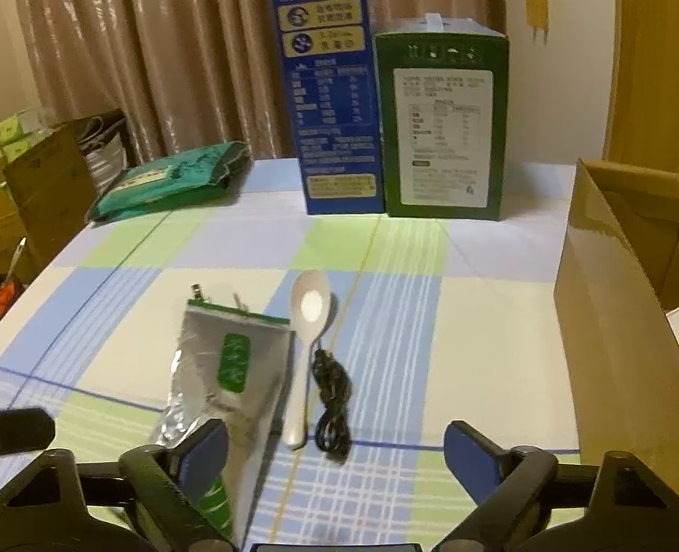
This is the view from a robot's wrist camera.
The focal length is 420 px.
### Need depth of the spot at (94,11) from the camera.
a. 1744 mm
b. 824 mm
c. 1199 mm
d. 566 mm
c.

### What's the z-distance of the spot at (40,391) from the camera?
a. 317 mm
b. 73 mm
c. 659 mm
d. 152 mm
a.

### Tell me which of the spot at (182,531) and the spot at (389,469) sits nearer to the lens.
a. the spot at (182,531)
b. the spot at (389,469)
a.

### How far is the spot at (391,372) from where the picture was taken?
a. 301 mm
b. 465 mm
a.

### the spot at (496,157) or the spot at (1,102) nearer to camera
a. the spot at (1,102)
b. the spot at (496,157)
b.

